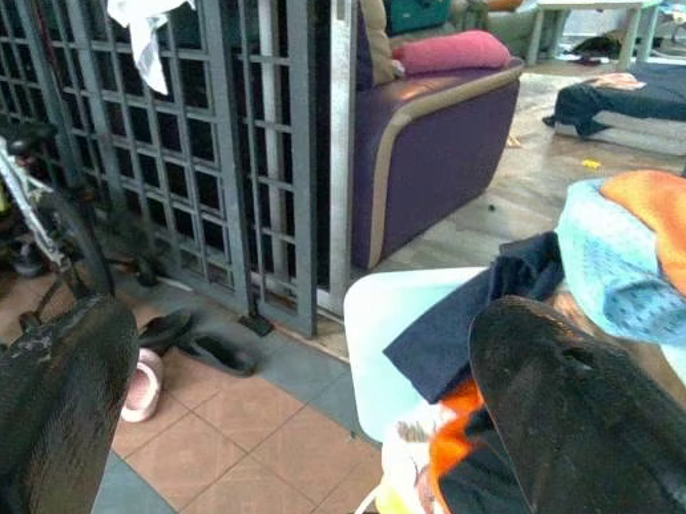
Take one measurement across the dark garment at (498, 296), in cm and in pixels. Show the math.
Real span ≈ 12.1 cm
Endpoints: (408, 378), (557, 244)
Apparent span = √((557 - 408)² + (378 - 244)²) = 200 px
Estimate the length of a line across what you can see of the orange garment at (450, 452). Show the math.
Real span ≈ 1.9 cm
Endpoints: (430, 448), (465, 455)
Apparent span = √((465 - 430)² + (455 - 448)²) = 36 px
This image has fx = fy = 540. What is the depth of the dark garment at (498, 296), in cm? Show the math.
Distance from the camera = focal length · real span / apparent span = 540 · 12.1 / 200 = 32.7 cm
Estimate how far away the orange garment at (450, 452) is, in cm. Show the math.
Distance from the camera = focal length · real span / apparent span = 540 · 1.9 / 36 = 28.5 cm
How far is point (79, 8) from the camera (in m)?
1.245
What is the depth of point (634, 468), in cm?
6.3
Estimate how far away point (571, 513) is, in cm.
7.4
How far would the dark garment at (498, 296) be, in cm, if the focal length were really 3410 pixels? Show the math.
Distance from the camera = focal length · real span / apparent span = 3410 · 12.1 / 200 = 206.3 cm
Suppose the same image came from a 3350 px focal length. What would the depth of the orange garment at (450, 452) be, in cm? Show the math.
Distance from the camera = focal length · real span / apparent span = 3350 · 1.9 / 36 = 176.8 cm
